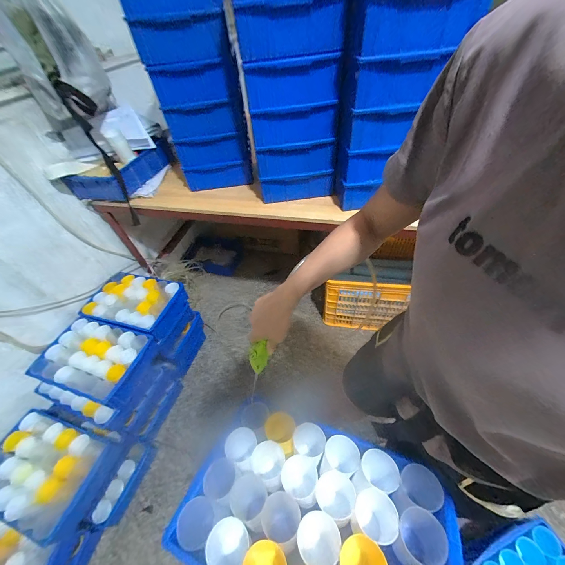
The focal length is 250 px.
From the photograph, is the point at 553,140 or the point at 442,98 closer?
the point at 553,140

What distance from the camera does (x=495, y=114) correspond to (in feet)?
0.623

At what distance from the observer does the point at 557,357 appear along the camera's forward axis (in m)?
0.162

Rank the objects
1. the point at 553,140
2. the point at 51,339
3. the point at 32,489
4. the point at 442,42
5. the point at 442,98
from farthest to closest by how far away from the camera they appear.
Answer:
the point at 51,339 > the point at 32,489 > the point at 442,42 > the point at 442,98 > the point at 553,140

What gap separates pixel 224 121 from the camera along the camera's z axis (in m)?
0.925

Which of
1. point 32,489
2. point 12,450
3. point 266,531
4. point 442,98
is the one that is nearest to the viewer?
point 442,98

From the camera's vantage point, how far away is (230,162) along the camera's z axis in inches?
39.17

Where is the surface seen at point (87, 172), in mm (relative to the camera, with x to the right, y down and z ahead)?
(-826, -467, 1057)

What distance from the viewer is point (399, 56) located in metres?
0.596

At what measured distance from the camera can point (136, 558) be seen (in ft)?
3.087

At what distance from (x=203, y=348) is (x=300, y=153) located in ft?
3.707

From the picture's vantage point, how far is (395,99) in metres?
0.646

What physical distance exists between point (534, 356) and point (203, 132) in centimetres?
106.9

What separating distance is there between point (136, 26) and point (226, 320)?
4.128 feet

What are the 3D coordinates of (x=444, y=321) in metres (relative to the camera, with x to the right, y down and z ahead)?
(0.154, 0.037, 0.236)

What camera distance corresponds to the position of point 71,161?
3.380 feet

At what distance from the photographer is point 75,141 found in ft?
3.289

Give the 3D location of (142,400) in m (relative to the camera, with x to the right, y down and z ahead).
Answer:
(-0.610, 0.513, 1.080)

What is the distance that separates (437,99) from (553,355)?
233 millimetres

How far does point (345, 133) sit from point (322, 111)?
102 millimetres

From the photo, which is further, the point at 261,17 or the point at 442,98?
the point at 261,17

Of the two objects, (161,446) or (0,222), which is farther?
(161,446)

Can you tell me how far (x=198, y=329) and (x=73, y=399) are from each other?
0.574m
